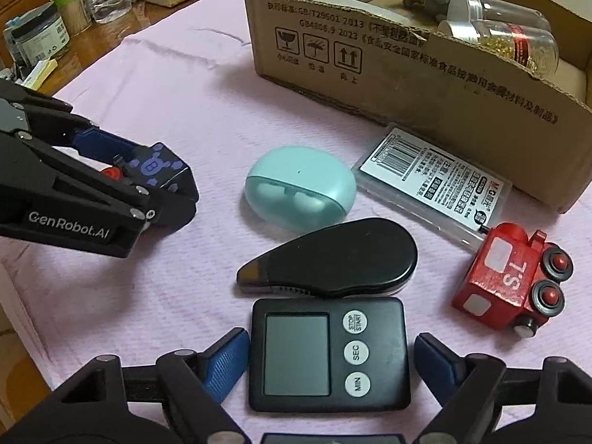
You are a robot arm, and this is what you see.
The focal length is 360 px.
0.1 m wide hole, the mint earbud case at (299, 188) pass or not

yes

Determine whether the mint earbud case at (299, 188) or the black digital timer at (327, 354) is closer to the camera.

the black digital timer

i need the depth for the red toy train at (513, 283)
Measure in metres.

~0.145 m

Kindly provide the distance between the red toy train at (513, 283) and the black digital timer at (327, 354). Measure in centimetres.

~8.8 cm

